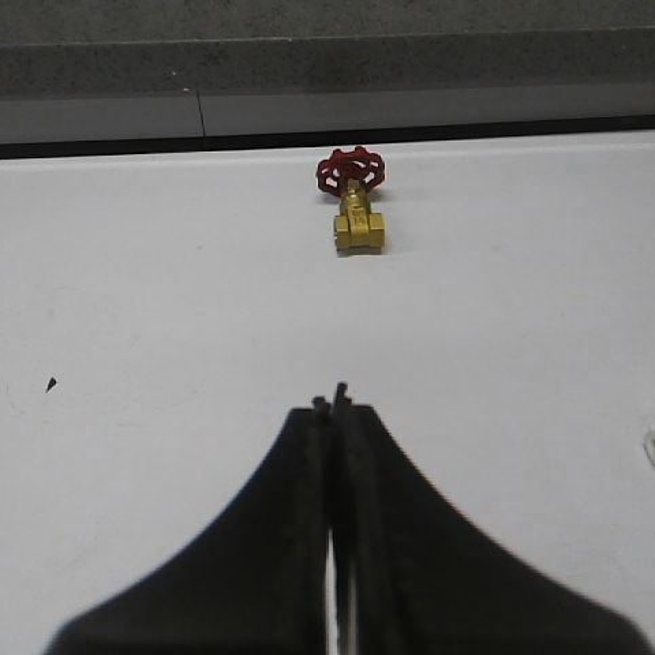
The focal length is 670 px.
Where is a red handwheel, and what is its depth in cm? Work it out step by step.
Location: (360, 164)
Endpoints: (316, 175), (384, 166)
Apparent size = sqrt((384 - 316)**2 + (175 - 166)**2) = 69 px
True size ~ 5.0 cm
Depth = focal length * true size / apparent size = 670 * 5.0 / 69 = 48.6 cm
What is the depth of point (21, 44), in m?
0.476
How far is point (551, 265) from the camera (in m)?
0.468
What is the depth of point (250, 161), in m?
0.549
